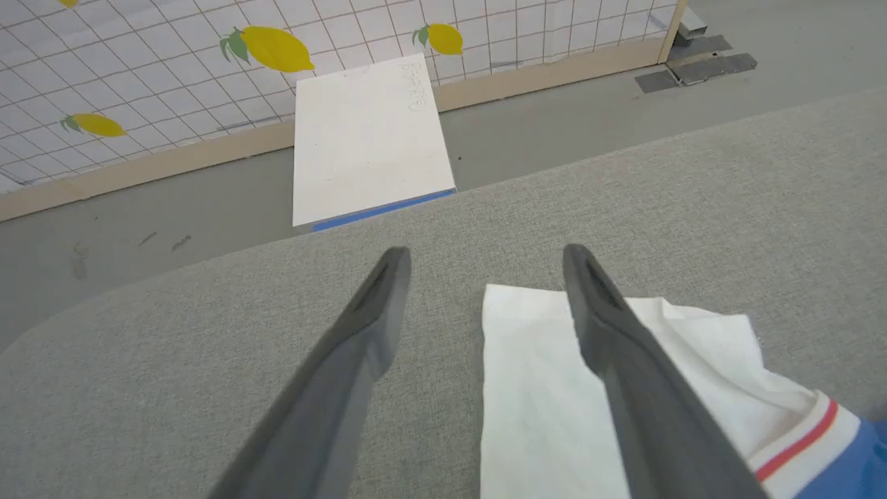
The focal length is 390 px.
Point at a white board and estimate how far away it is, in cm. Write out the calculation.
Location: (367, 136)
Edge pixels: (293, 159), (440, 123)
Span in pixels = √((440 - 293)² + (159 - 123)²) = 151 px
True span ≈ 22.0 cm
Depth = focal length · true span / span in pixels = 390 · 22.0 / 151 = 56.8 cm
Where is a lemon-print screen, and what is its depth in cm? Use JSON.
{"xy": [203, 37], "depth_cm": 54.7}
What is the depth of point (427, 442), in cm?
17.1
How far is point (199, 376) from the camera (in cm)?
20.2
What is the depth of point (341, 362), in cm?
7.3
